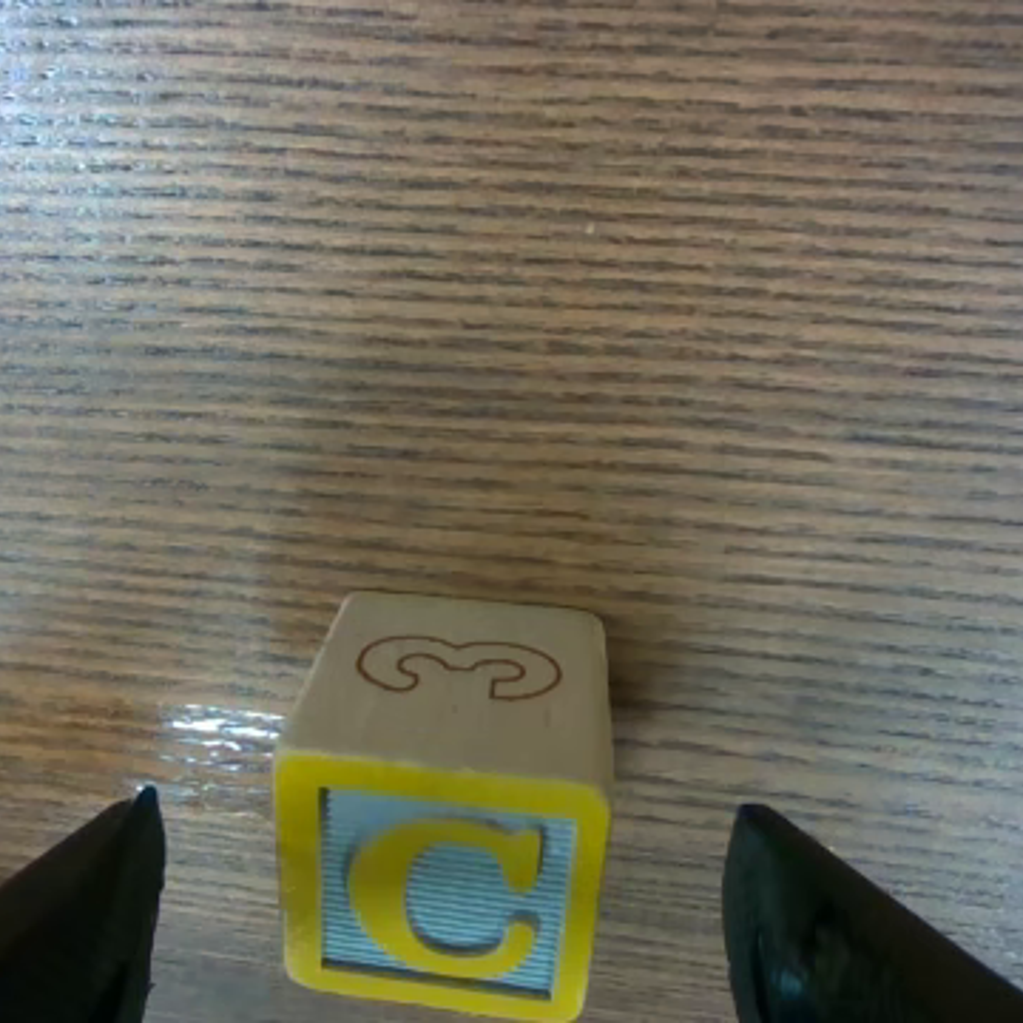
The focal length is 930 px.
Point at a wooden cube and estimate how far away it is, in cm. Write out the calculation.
Pixel: (441, 754)
Opposite edges: (276, 791), (610, 819)
Size in the image = sqrt((610 - 276)^2 + (819 - 791)^2) = 335 px
True size ≈ 3.0 cm
Depth = focal length * true size / size in the image = 930 * 3.0 / 335 = 8.3 cm
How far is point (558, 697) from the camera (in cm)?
8.9
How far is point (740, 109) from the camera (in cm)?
8.3
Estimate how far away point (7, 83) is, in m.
0.091
